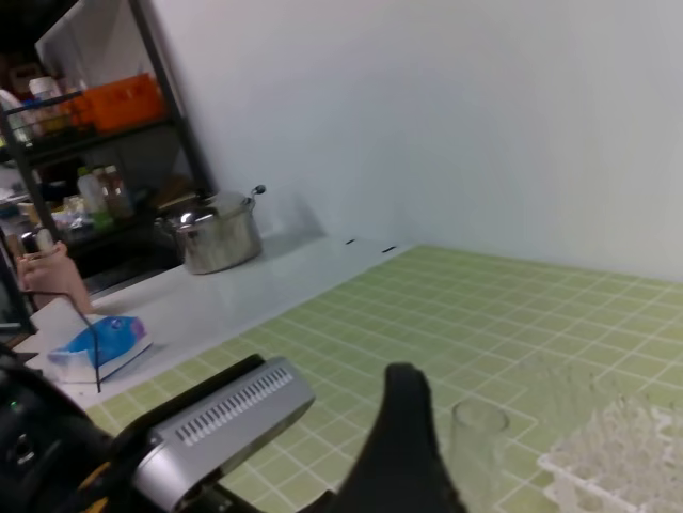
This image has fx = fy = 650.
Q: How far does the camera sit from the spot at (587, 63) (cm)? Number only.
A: 86.3
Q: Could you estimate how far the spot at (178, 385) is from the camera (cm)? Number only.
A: 96.6
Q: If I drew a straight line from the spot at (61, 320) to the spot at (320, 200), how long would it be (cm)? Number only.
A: 66.3
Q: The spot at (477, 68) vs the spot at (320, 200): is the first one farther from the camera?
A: Nope.
